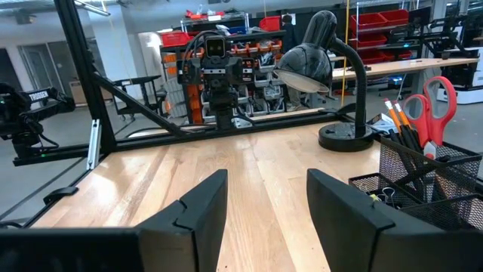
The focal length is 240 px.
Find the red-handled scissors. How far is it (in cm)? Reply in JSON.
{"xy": [430, 113], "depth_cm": 33.3}
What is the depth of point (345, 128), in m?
0.607
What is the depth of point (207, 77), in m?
0.585
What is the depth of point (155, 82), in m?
4.947
